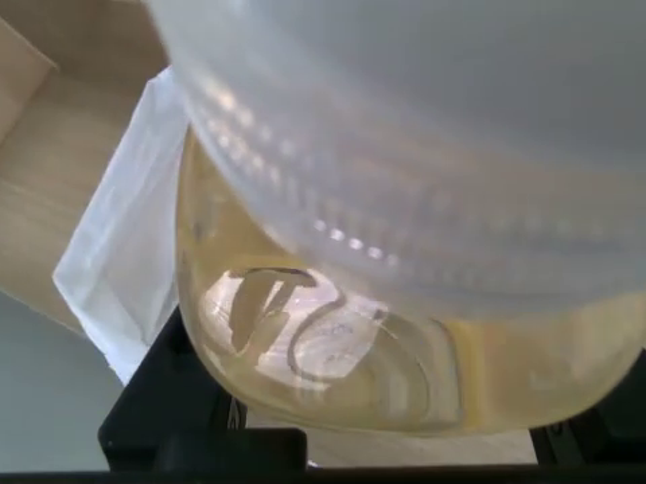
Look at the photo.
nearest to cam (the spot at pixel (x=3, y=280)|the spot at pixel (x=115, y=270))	The spot at pixel (x=115, y=270)
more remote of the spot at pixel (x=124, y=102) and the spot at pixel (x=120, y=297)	The spot at pixel (x=124, y=102)
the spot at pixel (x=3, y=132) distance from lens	0.666 metres
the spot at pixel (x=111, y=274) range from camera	0.465 metres
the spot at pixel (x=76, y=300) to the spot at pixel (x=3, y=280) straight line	0.239 metres
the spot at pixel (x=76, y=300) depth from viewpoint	0.436 metres
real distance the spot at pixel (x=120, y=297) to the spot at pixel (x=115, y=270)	0.029 metres
